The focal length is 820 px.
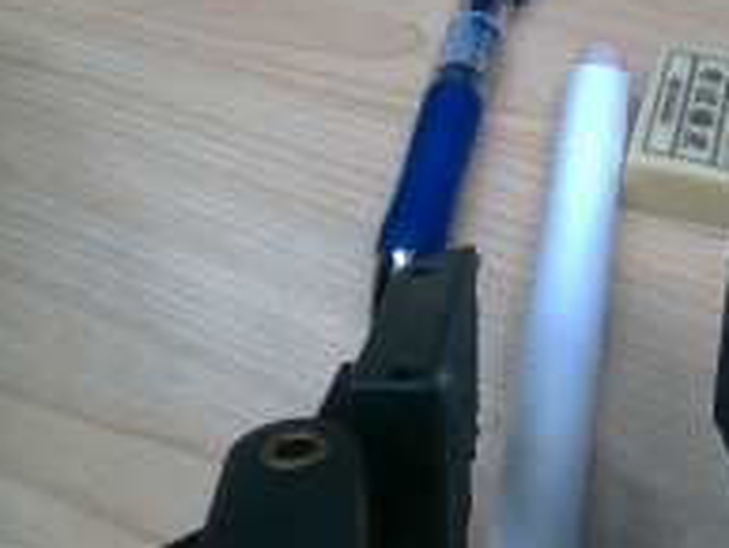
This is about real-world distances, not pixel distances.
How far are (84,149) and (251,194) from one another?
36 millimetres

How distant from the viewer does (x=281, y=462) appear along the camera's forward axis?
7.0cm

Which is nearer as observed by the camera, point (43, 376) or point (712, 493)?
point (712, 493)

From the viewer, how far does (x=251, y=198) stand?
0.527ft

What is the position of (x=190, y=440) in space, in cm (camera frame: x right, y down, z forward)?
(-2.6, 2.6, 13.5)

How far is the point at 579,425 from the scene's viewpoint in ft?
0.38

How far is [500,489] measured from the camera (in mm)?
114

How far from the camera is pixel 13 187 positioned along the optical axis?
0.558 feet

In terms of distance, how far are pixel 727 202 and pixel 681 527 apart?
0.06 m

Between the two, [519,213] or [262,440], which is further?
[519,213]

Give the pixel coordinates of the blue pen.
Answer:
[470,58]

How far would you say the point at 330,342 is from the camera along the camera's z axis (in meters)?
0.14

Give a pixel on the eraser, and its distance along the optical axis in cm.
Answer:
(696, 115), 14.0 cm

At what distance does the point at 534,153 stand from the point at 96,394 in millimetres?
88

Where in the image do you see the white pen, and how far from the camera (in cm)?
(564,342), 12.3 cm

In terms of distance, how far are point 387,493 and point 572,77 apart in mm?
105

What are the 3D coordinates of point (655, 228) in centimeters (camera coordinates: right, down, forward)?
(5.3, -0.8, 14.3)

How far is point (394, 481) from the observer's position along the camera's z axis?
0.243ft

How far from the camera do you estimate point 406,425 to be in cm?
7.2

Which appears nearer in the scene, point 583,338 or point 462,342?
point 462,342
